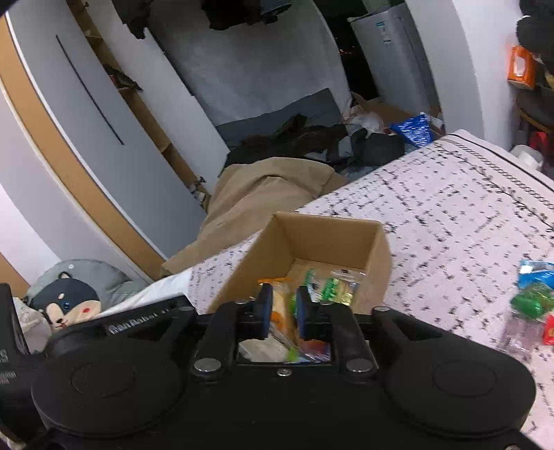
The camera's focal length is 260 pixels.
| lens-to-spot at (112, 80) distance (mm) | 1159 |
| sensor-to-spot at (178, 173) distance (mm) | 1640 |
| more distant of the spot at (307, 66) / the spot at (253, 194) | spot at (307, 66) |
